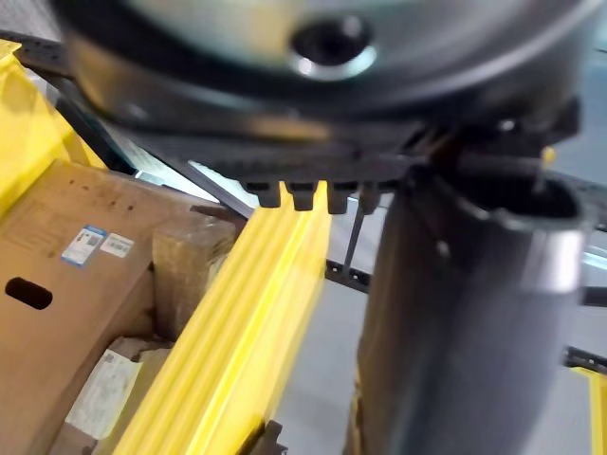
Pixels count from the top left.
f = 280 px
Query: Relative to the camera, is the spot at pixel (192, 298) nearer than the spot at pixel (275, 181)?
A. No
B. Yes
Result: A
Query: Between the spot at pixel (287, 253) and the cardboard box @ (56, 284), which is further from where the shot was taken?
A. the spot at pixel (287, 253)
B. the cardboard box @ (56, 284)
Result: B
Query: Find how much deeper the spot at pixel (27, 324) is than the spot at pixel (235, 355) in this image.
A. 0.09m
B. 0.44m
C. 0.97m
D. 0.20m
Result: D
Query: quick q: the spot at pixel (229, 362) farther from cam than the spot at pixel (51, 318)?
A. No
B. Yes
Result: A
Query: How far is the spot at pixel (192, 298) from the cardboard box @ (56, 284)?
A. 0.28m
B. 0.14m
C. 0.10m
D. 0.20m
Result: D
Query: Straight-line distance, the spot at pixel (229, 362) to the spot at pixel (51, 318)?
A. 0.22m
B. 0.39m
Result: B
